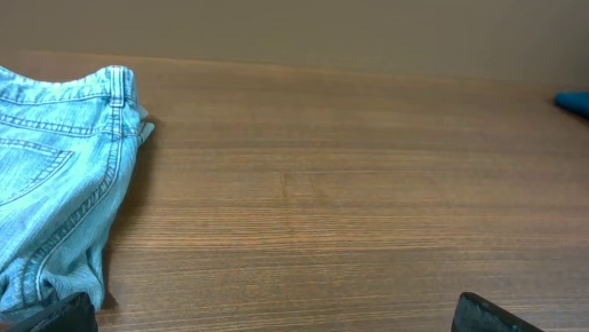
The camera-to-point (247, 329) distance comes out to 9.7 inches.
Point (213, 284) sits 10.6 inches from the camera.
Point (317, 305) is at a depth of 10.7 inches.
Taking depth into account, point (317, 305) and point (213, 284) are 3.1 inches apart.
